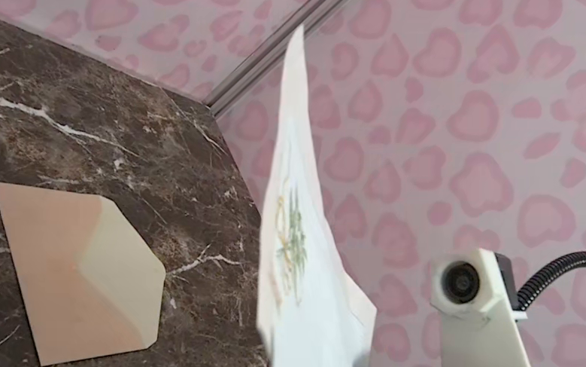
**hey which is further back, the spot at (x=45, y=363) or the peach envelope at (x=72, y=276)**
The peach envelope at (x=72, y=276).

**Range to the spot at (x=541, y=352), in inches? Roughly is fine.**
28 in.

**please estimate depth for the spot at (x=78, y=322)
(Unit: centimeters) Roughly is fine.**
42 cm.

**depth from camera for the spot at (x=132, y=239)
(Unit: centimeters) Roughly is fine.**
53 cm.

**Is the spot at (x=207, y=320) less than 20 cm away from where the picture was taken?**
No.

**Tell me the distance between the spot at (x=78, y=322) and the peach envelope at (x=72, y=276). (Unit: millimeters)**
42 mm.

